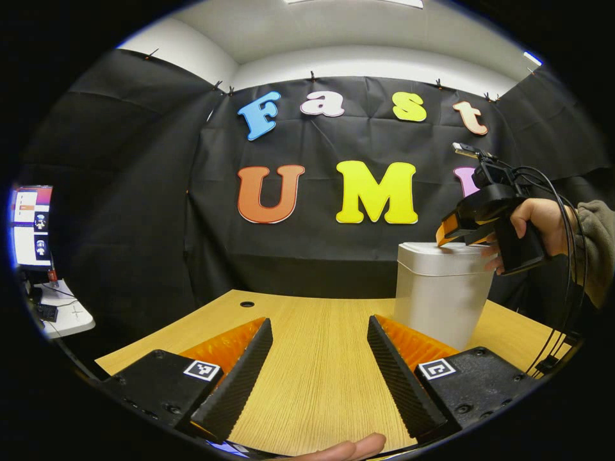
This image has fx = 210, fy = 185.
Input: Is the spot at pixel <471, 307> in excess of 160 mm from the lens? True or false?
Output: True.
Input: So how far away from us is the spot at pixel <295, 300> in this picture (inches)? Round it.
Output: 29 in, roughly.
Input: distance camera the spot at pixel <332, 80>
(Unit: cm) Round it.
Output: It's roughly 89 cm from the lens.
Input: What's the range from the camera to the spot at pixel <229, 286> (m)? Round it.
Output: It's roughly 0.84 m from the lens.
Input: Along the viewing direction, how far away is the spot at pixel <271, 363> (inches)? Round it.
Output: Close to 13 in.
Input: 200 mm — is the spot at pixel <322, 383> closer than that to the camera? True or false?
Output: False.
